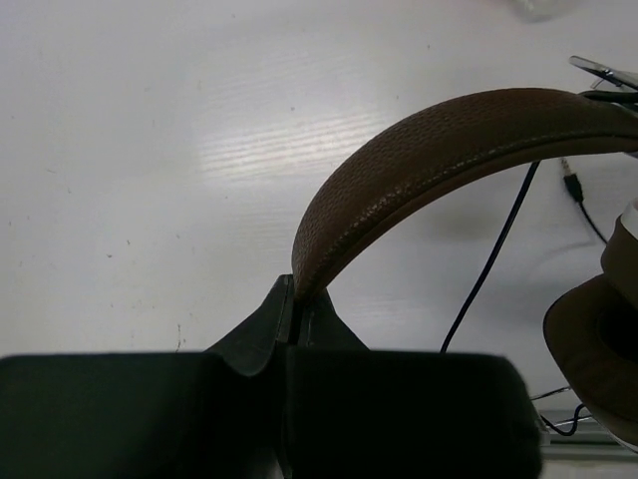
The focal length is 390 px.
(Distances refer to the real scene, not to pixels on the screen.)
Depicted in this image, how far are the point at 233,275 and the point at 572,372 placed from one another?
0.840ft

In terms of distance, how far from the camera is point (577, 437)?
1.042 feet

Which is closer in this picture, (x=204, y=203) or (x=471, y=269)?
(x=471, y=269)

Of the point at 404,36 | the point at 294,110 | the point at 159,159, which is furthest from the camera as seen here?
the point at 159,159

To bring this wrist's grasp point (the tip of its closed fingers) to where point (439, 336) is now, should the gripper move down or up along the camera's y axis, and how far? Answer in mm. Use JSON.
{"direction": "down", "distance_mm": 60}

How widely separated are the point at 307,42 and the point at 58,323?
0.359 m

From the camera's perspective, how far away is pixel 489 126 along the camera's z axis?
0.094 m

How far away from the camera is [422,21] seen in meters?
0.267

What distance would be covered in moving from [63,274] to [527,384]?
0.430m

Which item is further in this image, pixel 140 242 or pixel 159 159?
pixel 140 242

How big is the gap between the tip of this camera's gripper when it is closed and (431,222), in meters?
0.177

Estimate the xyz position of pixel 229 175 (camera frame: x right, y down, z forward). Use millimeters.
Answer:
(-73, -56, 320)

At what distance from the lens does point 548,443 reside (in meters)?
0.324

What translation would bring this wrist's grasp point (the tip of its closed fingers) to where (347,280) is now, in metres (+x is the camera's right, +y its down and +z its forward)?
(0.029, 0.014, 0.173)

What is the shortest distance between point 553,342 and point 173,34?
0.327 metres

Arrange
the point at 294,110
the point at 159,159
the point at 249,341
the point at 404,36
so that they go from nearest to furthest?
the point at 249,341
the point at 404,36
the point at 294,110
the point at 159,159

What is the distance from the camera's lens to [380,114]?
0.287 metres

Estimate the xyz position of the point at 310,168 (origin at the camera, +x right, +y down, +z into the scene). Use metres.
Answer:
(-0.007, -0.058, 0.306)

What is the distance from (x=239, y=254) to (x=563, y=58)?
0.908ft

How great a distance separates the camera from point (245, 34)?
11.50 inches

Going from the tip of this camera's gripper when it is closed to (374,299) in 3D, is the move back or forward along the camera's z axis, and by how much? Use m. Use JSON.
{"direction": "forward", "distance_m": 0.172}

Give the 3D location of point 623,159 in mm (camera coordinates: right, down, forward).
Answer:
(207, -57, 263)

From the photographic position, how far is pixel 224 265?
34.1 cm

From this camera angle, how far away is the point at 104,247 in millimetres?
361

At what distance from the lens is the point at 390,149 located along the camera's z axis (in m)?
0.104

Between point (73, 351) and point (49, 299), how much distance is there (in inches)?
2.29
